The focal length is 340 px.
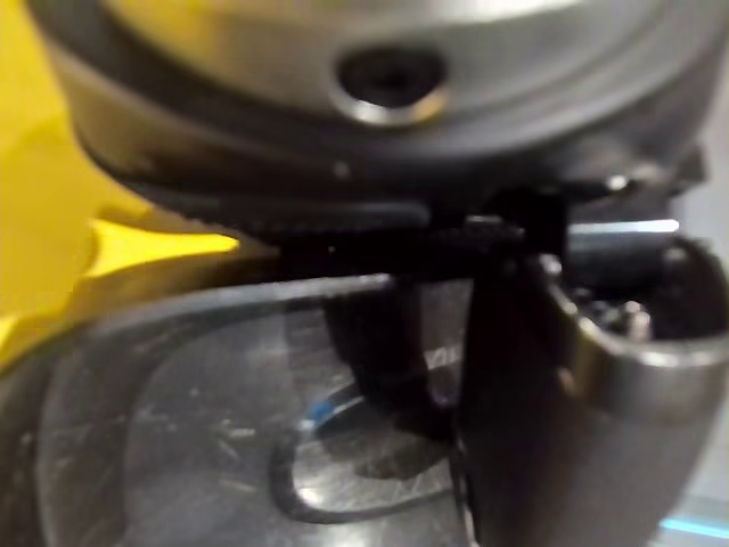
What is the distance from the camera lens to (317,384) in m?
0.093

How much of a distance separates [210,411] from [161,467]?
1.6cm

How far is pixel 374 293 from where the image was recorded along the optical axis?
7.4cm

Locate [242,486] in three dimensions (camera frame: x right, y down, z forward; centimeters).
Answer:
(-3.5, 5.0, 8.7)

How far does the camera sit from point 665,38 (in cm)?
4.4

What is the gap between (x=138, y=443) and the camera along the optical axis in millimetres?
77

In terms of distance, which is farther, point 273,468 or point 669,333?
point 273,468

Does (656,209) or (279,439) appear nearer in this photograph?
(656,209)

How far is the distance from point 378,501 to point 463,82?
0.364 feet

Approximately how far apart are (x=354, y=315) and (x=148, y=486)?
6.1cm

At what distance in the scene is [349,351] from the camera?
0.281 feet

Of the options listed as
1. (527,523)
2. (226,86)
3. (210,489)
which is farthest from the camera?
(210,489)

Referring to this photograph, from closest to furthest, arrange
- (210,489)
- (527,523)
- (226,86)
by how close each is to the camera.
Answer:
(226,86) → (527,523) → (210,489)

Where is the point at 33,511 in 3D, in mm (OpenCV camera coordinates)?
(-64, 41, 61)

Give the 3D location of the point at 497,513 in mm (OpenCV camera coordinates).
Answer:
(21, 40, 61)

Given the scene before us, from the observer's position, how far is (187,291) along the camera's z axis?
2.41 inches

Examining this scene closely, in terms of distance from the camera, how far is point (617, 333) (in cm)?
4.0

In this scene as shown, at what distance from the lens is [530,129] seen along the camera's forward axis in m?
0.050

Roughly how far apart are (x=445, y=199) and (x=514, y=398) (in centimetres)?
3.2

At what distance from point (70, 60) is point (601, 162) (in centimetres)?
6.8

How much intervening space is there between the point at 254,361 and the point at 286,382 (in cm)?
1.1

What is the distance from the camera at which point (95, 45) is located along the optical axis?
0.035 metres

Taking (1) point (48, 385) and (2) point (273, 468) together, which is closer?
(1) point (48, 385)
